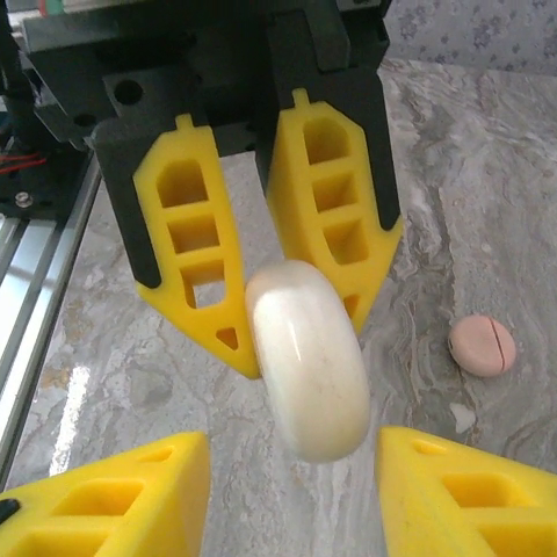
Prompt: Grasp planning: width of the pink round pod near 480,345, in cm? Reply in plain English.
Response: The width across the pink round pod near 480,345 works out to 4.9 cm.

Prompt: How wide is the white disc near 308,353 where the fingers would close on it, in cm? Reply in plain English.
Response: From the image, the width of the white disc near 308,353 is estimated at 2.1 cm.

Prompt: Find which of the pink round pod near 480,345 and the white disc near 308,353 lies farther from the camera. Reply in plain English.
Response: Measured from the camera, the farther of the pink round pod near 480,345 and the white disc near 308,353 is the pink round pod.

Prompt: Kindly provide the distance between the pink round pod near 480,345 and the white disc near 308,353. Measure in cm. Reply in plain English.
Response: The real-world distance between the pink round pod near 480,345 and the white disc near 308,353 is approximately 28.6 cm.

